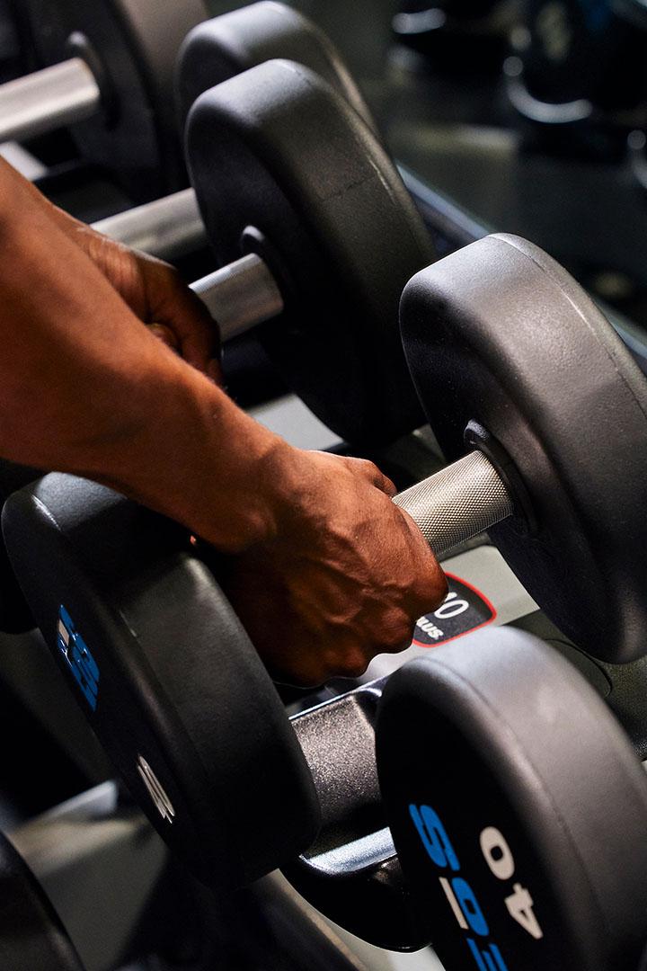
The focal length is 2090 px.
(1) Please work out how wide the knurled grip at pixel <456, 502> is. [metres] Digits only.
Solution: 0.029
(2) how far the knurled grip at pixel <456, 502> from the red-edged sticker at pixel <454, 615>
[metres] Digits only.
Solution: 0.132
